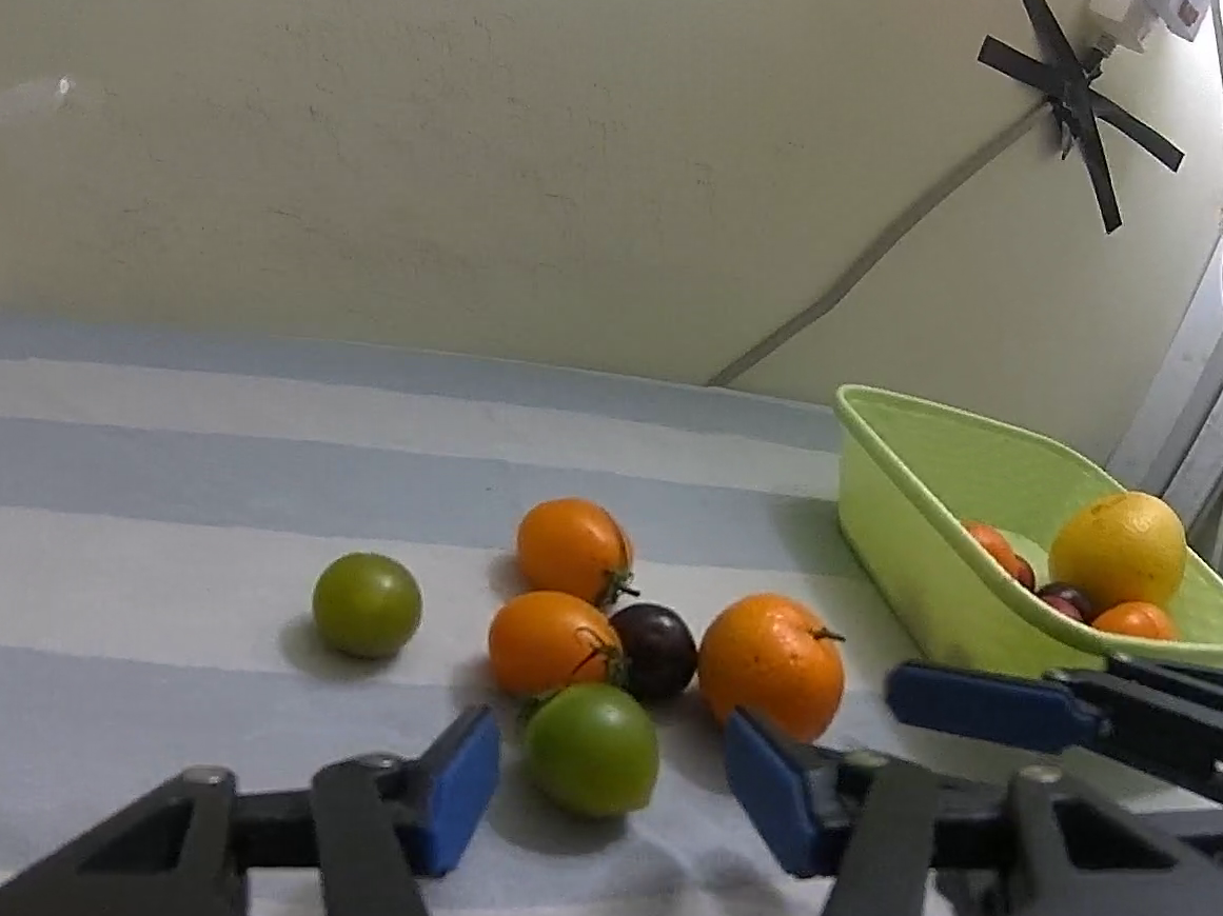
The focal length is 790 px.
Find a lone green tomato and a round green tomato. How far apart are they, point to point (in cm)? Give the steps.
Lone green tomato: at (367, 603), depth ≈ 17.8 cm
Round green tomato: at (592, 749), depth ≈ 15.6 cm
Difference in the image plane ≈ 6.1 cm
Depth difference = 17.8 − 15.6 = 2.2 cm
Straight-line distance = √(difference in the image plane² + depth difference²) = √(6.1² + 2.2²) = 6.5 cm
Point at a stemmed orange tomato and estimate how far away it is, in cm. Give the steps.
Location: (552, 643)
Edge pixels: (488, 655), (611, 628)
Span in pixels = √((611 − 488)² + (655 − 628)²) = 126 px
Real span ≈ 3.0 cm
Distance = focal length × real span / span in pixels = 790 × 3.0 / 126 = 18.8 cm
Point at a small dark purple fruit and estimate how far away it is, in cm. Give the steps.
Location: (655, 652)
Edge pixels: (645, 601), (669, 699)
Span in pixels = √((669 − 645)² + (699 − 601)²) = 101 px
Real span ≈ 2.6 cm
Distance = focal length × real span / span in pixels = 790 × 2.6 / 101 = 20.3 cm
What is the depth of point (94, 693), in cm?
14.9
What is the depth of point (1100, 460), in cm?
61.7
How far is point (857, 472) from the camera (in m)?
0.296
